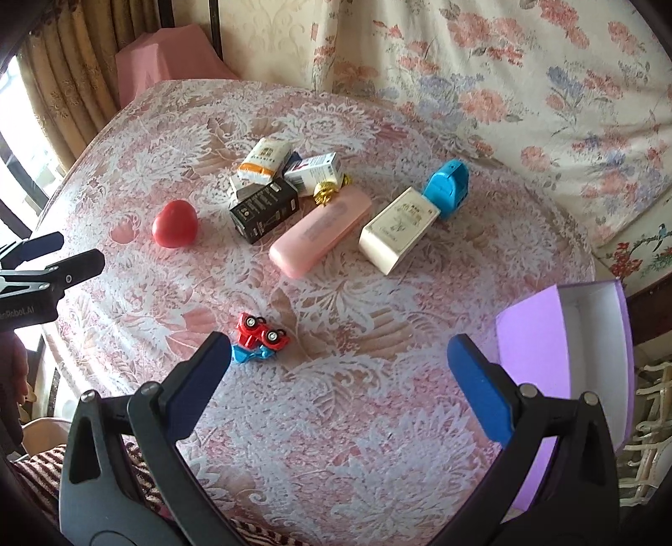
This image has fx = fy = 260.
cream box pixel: (398,230)
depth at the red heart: 28.2 cm
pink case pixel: (320,230)
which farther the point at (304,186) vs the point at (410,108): The point at (410,108)
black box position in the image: (265,209)
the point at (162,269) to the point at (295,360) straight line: 22.1 cm
